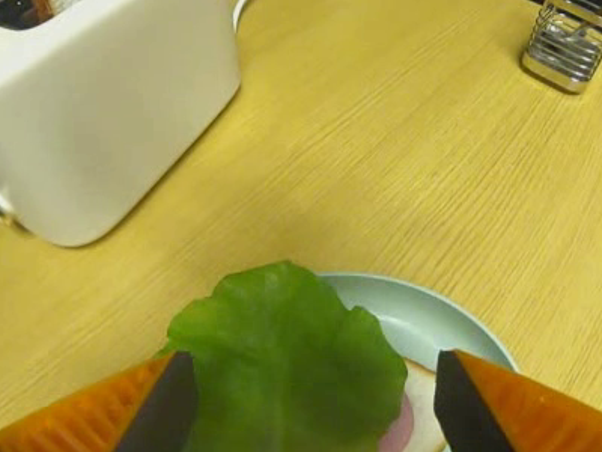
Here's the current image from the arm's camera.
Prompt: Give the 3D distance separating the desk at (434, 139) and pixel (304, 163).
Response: 107 mm

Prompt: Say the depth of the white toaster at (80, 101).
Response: Roughly 240 mm.

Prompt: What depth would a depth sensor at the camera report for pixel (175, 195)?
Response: That's 343 mm.

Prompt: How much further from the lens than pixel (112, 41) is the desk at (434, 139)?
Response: Estimated 139 mm.

